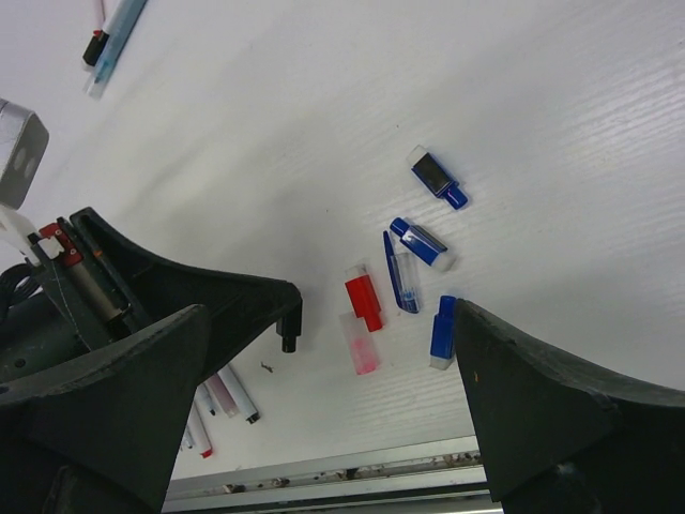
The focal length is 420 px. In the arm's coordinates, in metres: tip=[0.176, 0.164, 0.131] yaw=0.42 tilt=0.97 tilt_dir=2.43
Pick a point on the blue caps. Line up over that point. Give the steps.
Blue caps: at (442, 332)
Going straight down, the gripper lands at: (435, 288)
Gap right in the image ≈ 0.007 m
Gap up in the image ≈ -0.023 m
Image right, in the arm's axes = (cos(yaw), sin(yaw)) = (cos(0.42), sin(0.42)) = (0.913, 0.408)
Image up, in the arm's axes = (-sin(yaw), cos(yaw)) = (-0.408, 0.913)
Move = gap right × image right + gap up × image up = 0.007 × (0.913, 0.408) + (-0.023) × (-0.408, 0.913) = (0.016, -0.018) m
Target = tip + move = (0.176, 0.164) + (0.016, -0.018) = (0.192, 0.146) m
Length of the move = √(0.016² + (-0.018)²) = 0.024 m
Lined up to begin with (within 0.02 m)? 0.024 ≥ 0.02, so no
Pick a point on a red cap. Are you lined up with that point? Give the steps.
Red cap: at (362, 298)
Going straight down, the gripper lands at: (435, 288)
Gap right in the image ≈ -0.041 m
Gap up in the image ≈ -0.006 m
Image right, in the arm's axes = (cos(yaw), sin(yaw)) = (cos(0.42), sin(0.42)) = (0.913, 0.408)
Image up, in the arm's axes = (-sin(yaw), cos(yaw)) = (-0.408, 0.913)
Move = gap right × image right + gap up × image up = -0.041 × (0.913, 0.408) + (-0.006) × (-0.408, 0.913) = (-0.035, -0.022) m
Target = tip + move = (0.176, 0.164) + (-0.035, -0.022) = (0.141, 0.142) m
Length of the move = √((-0.035)² + (-0.022)²) = 0.041 m
Lined up (within 0.02 m)? 0.041 ≥ 0.02, so no
